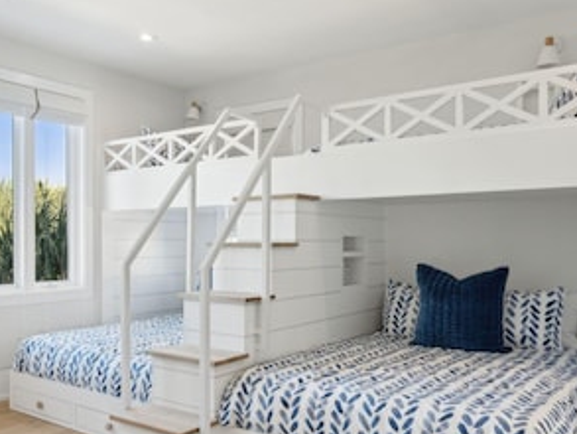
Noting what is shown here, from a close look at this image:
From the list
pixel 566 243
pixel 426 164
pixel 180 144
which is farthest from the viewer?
pixel 180 144

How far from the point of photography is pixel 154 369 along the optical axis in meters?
3.03

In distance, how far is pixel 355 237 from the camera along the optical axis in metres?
4.17

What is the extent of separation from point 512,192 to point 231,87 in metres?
3.09

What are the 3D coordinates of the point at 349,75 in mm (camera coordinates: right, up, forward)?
(483, 1125, 4838)

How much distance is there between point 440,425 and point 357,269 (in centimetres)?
199

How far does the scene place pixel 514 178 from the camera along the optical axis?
3.07 m

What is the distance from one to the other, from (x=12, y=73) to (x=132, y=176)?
114cm

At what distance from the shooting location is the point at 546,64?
3837 millimetres

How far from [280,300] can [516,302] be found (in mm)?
1565

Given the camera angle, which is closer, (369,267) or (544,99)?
(544,99)

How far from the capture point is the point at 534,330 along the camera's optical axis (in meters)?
3.65

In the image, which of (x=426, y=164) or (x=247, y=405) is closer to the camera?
(x=247, y=405)

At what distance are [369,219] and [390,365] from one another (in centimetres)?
148

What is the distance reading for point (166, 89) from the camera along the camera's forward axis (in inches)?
222

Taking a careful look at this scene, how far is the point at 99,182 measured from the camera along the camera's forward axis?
4.91m

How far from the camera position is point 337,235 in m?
3.91

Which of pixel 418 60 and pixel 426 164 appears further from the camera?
pixel 418 60

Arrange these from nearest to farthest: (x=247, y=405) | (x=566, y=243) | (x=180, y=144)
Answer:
(x=247, y=405), (x=566, y=243), (x=180, y=144)

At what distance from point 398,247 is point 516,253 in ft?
2.76

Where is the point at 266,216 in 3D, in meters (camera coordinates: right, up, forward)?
(-0.12, 0.00, 3.25)

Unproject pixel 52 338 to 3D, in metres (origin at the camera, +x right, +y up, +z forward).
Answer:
(-1.65, -0.85, 3.97)

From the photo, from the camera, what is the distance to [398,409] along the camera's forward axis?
2379 mm
